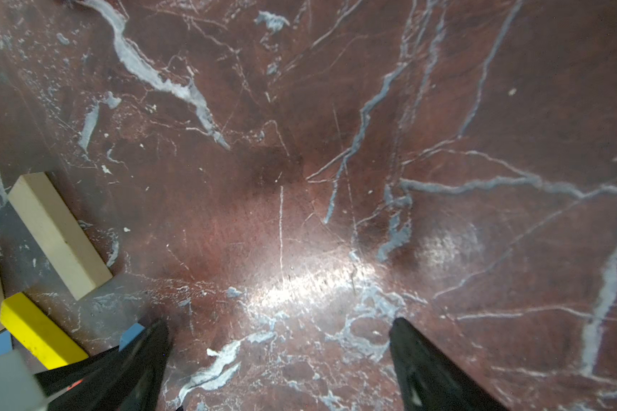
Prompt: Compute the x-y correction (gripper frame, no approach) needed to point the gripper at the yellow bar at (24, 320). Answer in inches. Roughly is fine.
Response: left: 9 in, down: 4 in

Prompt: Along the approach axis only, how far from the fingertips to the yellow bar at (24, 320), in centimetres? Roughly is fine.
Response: 8 cm

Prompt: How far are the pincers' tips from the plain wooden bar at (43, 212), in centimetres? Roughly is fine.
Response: 19 cm

